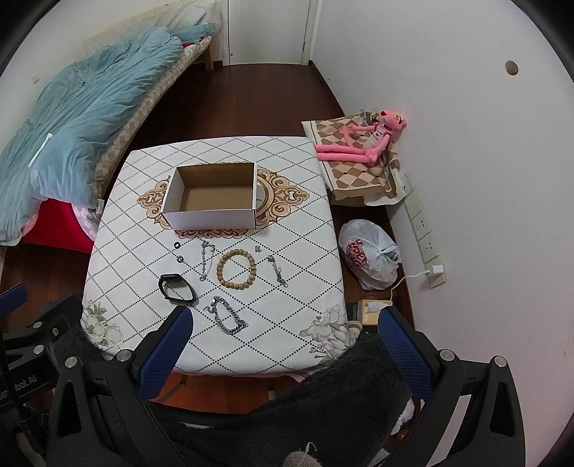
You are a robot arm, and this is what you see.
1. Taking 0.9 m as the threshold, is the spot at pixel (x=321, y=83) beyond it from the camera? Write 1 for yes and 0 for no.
1
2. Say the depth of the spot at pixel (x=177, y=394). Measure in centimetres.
That's 62.1 cm.
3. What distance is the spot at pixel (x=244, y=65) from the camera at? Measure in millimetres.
Looks like 1782 mm.
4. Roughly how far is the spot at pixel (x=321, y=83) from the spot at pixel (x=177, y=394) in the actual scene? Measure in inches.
Roughly 93.9 in.
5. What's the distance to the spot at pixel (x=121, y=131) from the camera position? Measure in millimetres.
The camera is 578 mm from the spot at pixel (x=121, y=131).
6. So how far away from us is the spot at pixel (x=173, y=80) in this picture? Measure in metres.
Its depth is about 0.874 m.
